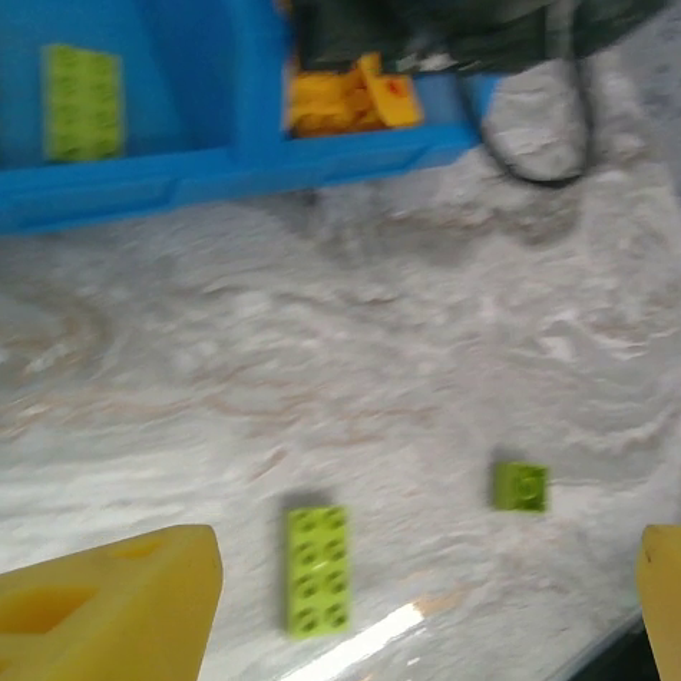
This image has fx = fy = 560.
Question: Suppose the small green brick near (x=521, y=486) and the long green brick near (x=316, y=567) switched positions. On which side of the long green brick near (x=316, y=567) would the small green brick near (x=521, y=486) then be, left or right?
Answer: left

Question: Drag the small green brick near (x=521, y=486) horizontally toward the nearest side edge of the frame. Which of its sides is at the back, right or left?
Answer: left

